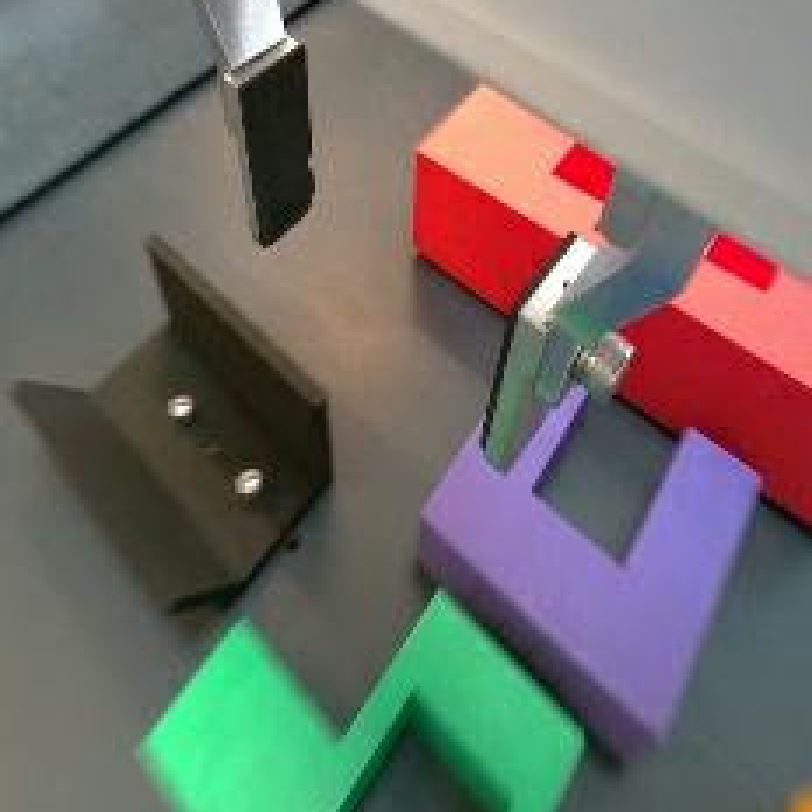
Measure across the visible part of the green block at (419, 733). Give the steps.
Real size ≈ 14.4 cm
Endpoints: (152, 733), (582, 733)
Size in pixels = 582 - 152 = 430 px
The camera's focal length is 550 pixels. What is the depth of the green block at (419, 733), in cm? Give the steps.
Distance = focal length · real size / size in pixels = 550 · 14.4 / 430 = 18.4 cm
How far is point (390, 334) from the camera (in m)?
0.301
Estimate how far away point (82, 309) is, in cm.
31.9
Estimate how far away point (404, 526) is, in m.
0.249
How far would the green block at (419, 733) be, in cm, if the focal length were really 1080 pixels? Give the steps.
Distance = focal length · real size / size in pixels = 1080 · 14.4 / 430 = 36.2 cm
